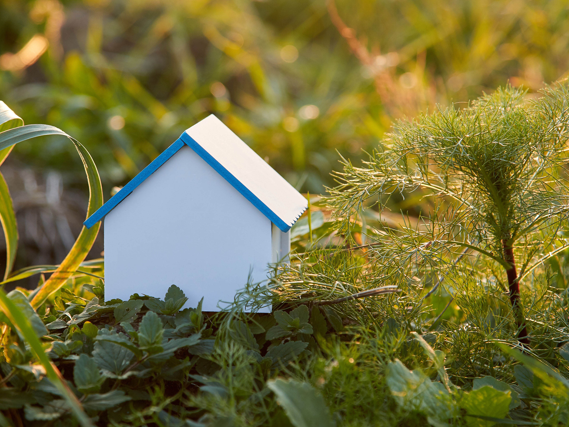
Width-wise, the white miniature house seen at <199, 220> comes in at 9.7 centimetres.
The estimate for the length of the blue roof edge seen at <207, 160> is 9.4 centimetres.
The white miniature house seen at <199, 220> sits 31.7 centimetres from the camera.
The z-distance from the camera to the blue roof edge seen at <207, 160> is 31.0 centimetres.
